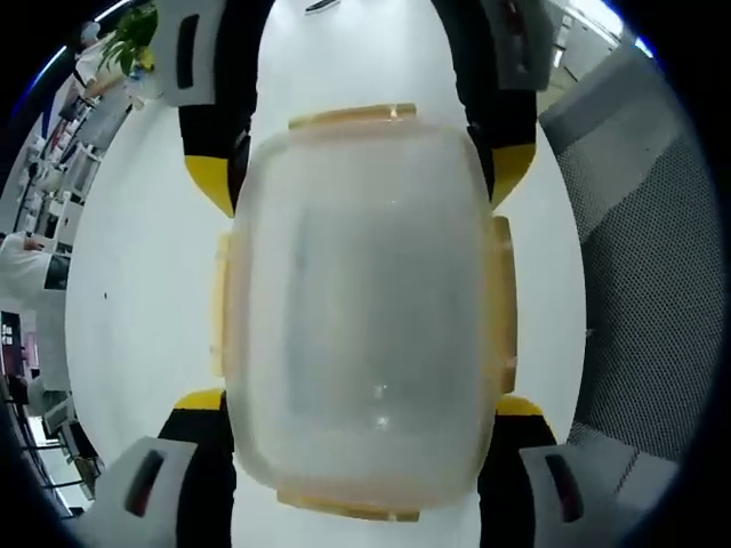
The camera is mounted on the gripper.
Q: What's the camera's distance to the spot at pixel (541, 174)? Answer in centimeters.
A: 14.6
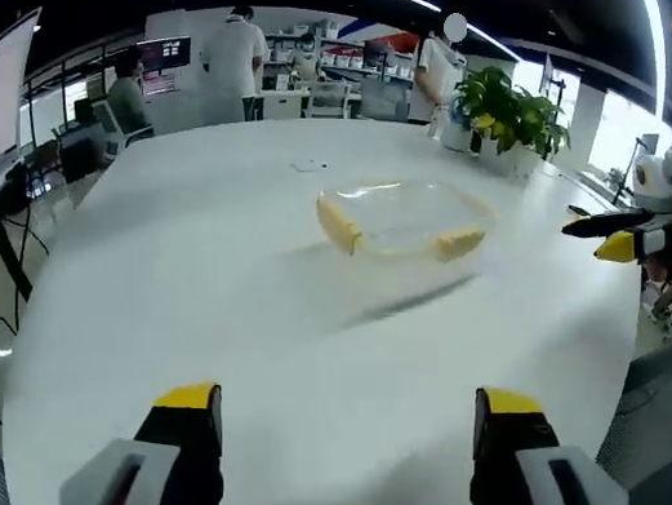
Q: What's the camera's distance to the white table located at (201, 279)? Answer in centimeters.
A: 24.5
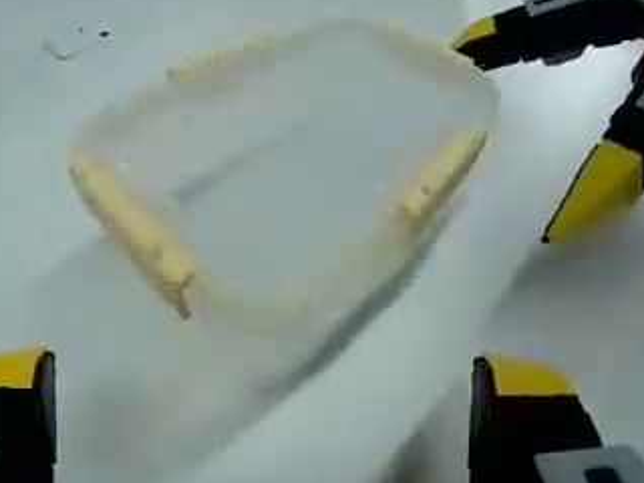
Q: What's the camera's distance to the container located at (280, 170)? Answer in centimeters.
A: 23.8
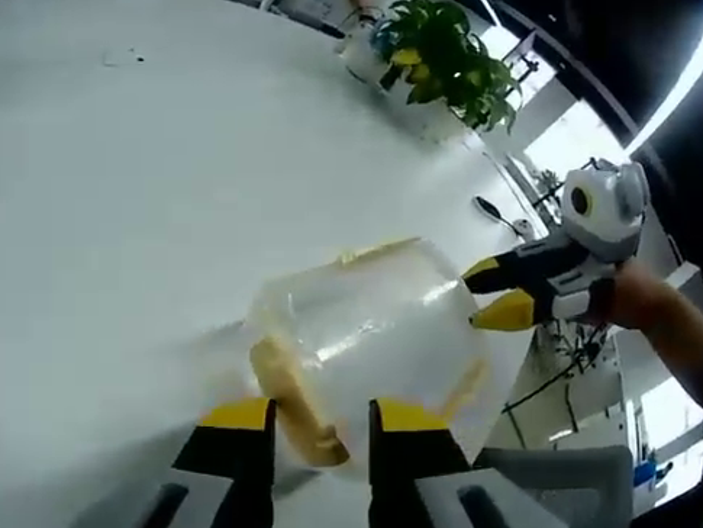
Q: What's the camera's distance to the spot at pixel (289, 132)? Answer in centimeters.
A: 36.0
